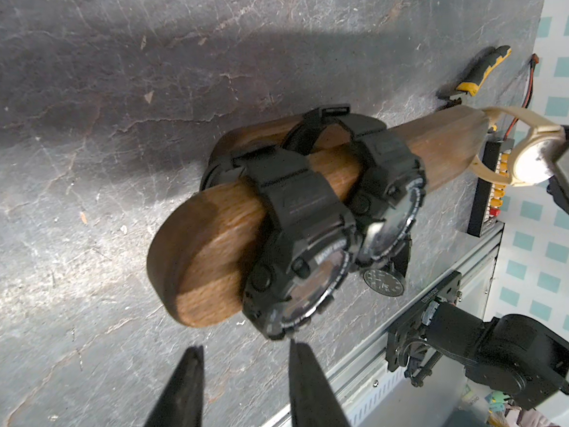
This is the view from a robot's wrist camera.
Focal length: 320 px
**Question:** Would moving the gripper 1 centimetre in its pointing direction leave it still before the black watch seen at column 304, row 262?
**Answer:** Yes.

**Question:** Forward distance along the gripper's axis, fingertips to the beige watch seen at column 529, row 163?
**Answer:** 13.2 centimetres.

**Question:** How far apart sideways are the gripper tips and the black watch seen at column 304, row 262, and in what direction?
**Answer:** 1.9 centimetres right.

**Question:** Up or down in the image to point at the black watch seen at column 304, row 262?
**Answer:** Up.

